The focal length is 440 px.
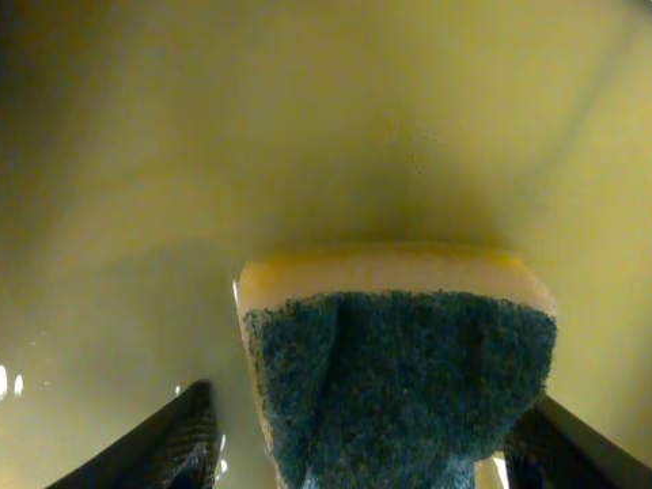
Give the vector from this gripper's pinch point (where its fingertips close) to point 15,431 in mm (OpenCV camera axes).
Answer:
(-73, 6, 4)

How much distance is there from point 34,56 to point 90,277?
0.042m

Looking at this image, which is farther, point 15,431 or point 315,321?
point 15,431

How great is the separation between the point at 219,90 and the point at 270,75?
0.010 metres

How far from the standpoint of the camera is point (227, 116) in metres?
0.087

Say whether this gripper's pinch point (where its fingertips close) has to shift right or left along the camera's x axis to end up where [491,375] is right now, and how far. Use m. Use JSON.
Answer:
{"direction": "right", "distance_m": 0.020}

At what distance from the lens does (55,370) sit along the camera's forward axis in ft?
0.316

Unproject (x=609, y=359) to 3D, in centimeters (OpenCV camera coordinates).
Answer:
(6.4, 2.6, 9.4)

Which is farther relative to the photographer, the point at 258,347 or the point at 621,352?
the point at 621,352

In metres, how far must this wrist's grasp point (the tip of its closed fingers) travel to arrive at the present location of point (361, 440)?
0.021

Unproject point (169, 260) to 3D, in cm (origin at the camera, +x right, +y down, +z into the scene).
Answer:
(-3.1, 0.3, 9.2)

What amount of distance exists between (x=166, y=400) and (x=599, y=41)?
116 millimetres

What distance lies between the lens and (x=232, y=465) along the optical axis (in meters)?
0.100

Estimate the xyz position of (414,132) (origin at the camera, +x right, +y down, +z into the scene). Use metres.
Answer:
(0.018, -0.022, 0.087)

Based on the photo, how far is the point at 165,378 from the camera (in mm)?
97

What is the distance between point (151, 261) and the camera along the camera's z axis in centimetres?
9.2

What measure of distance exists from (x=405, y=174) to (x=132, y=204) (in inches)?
2.14

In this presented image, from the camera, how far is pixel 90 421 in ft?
0.323

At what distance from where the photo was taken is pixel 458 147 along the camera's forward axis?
0.087 m

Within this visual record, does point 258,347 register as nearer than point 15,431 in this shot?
Yes

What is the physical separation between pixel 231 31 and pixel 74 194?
44 mm

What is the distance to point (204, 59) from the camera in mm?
85

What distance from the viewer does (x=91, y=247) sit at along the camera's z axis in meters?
0.092

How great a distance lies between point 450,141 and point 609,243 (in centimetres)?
4.1
